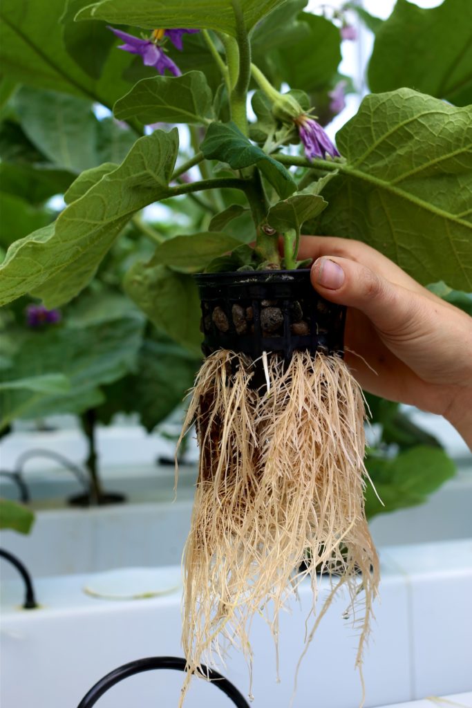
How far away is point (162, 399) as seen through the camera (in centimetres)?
89

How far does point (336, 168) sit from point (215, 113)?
0.07 m

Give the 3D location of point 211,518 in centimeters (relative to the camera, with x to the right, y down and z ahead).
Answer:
(-1, 8, 33)

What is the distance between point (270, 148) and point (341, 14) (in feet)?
1.13

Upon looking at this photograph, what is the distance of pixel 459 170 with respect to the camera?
343 mm

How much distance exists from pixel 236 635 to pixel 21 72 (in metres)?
0.46

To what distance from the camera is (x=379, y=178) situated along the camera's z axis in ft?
1.18

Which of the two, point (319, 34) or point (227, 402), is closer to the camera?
point (227, 402)

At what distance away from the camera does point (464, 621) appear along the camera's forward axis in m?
0.56

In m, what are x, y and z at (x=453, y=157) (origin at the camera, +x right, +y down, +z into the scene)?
(0.10, -0.09, 0.33)

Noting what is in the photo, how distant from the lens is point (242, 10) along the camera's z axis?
283 millimetres

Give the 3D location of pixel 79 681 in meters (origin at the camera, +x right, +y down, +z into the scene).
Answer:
(-0.11, 0.22, 0.49)

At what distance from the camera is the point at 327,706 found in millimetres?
516

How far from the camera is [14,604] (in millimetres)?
533

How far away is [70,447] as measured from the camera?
1.25m

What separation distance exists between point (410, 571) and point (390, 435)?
0.39 meters

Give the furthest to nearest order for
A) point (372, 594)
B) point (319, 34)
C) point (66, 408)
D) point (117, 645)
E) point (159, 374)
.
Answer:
point (159, 374), point (66, 408), point (319, 34), point (117, 645), point (372, 594)

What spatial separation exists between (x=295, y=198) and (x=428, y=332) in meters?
0.11

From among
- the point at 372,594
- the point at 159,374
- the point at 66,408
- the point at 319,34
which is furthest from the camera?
the point at 159,374

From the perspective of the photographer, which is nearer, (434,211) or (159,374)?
(434,211)

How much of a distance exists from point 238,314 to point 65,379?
364mm

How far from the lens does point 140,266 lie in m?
0.53
